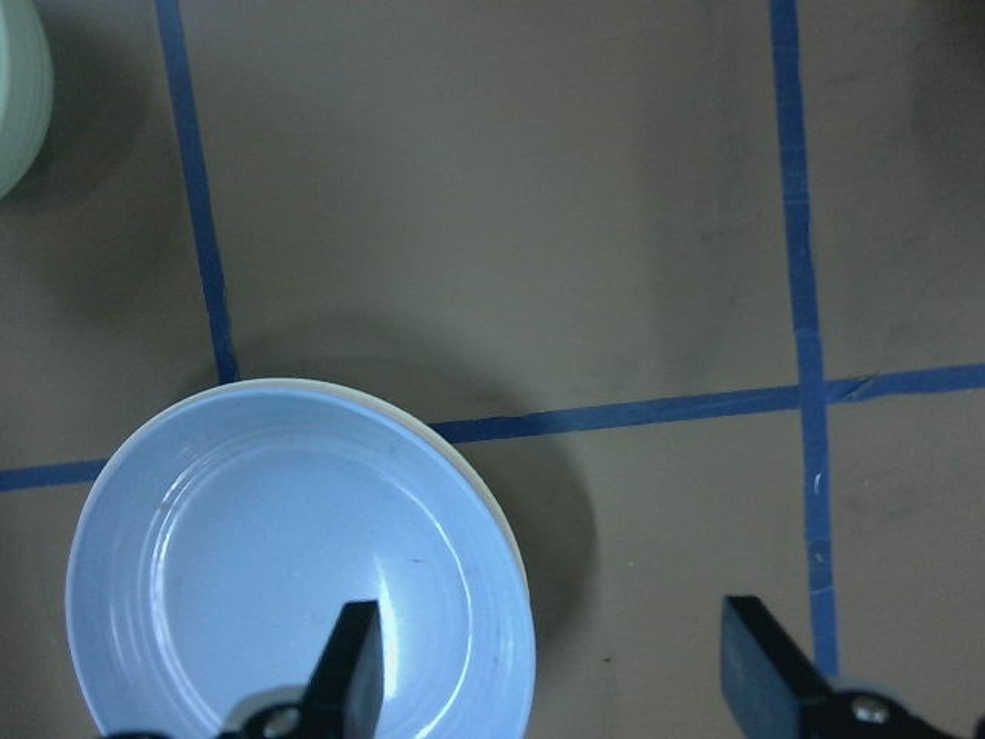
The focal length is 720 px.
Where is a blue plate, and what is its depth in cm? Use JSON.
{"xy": [271, 501], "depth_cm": 30.7}
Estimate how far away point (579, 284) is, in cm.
29.2
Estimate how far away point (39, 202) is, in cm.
31.1
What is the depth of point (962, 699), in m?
0.297
